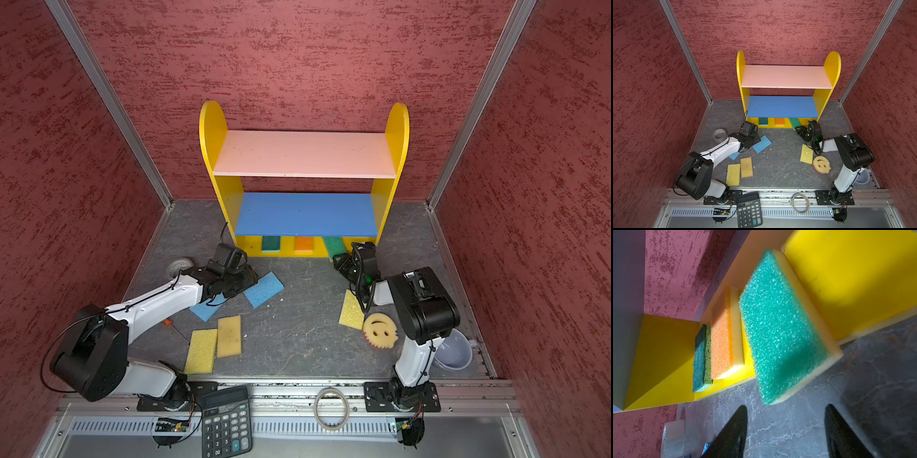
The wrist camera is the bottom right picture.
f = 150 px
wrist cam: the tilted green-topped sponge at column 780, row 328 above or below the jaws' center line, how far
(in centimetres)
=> Up: 3.6 cm.
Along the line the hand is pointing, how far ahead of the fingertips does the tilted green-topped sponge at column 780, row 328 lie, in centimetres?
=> 4.0 cm.
